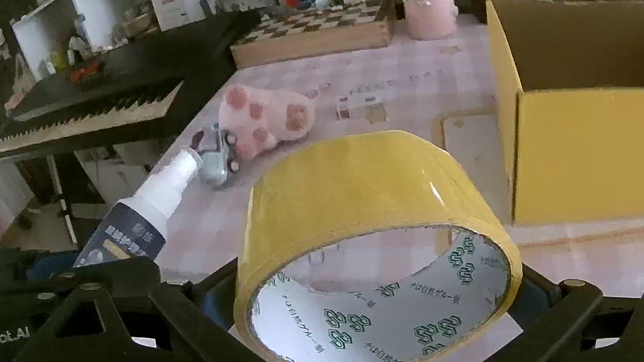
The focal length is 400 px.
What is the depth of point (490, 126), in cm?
41.0
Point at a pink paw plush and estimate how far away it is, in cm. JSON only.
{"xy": [262, 117], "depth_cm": 41.0}
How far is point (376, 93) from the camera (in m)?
0.516
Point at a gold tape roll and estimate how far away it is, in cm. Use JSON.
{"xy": [345, 281], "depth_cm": 29.0}
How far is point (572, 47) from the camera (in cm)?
39.7
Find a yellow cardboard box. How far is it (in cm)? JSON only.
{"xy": [630, 108], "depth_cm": 21.5}
